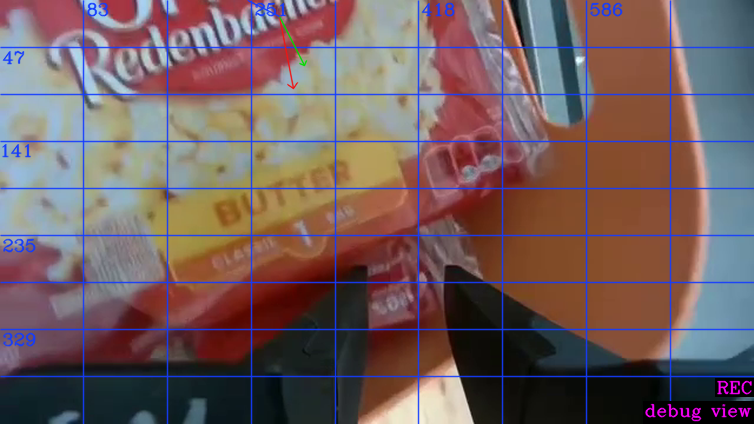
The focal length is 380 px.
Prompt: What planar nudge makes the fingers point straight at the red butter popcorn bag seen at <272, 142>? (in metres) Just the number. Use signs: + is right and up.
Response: (-0.036, 0.039)

